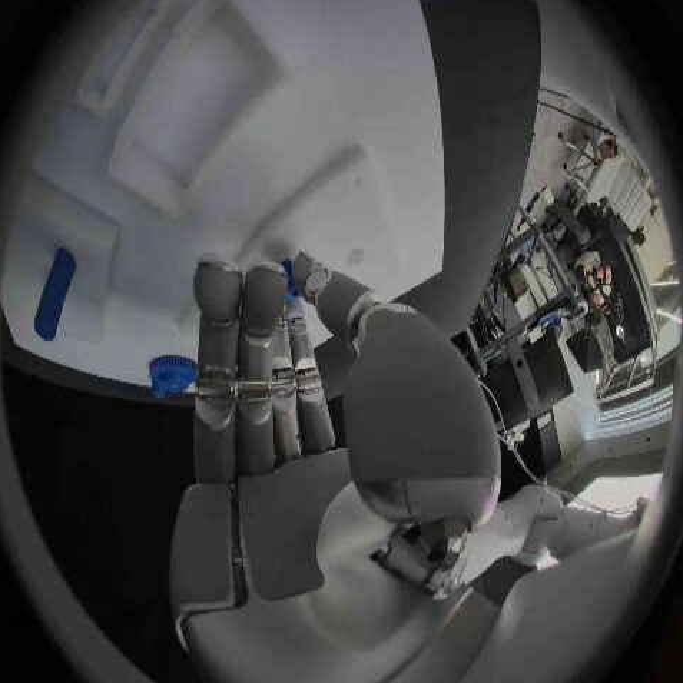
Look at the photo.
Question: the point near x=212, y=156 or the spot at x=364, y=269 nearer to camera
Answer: The point near x=212, y=156

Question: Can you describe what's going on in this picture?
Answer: A fisheye view shows a grey robotic hand reaching over a white molded surface with a few small blue parts around it, and a cluttered workspace off to the right.

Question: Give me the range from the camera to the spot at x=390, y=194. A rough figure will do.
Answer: 11 cm

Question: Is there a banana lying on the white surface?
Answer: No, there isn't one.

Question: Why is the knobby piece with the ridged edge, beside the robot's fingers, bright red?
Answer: It's actually blue, not red.

